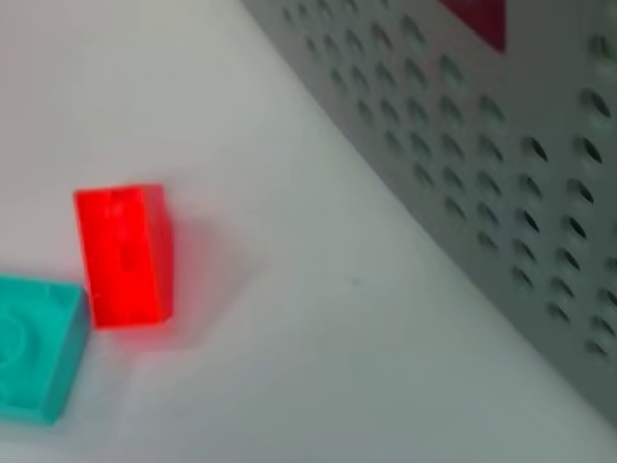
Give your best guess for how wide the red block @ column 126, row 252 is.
It measures about 2.1 centimetres.
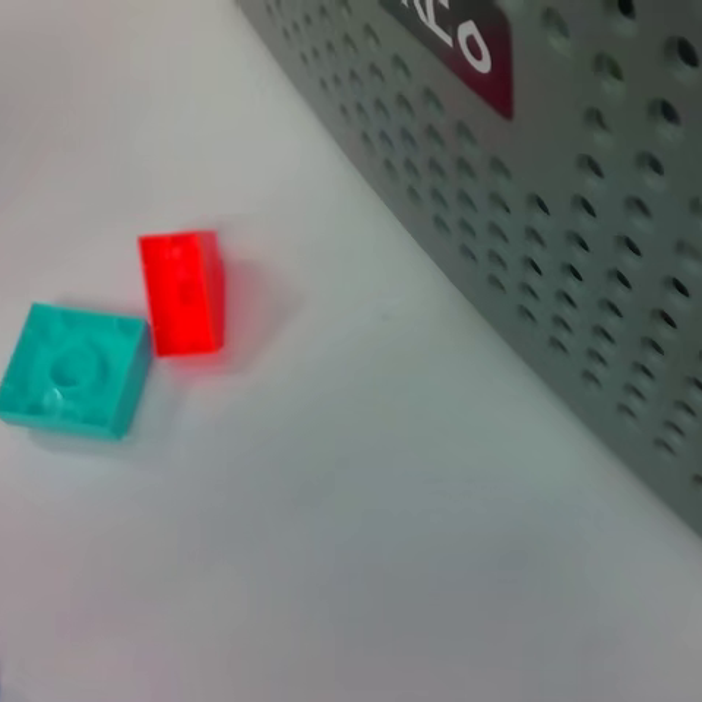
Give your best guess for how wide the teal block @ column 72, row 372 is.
It measures about 3.3 centimetres.
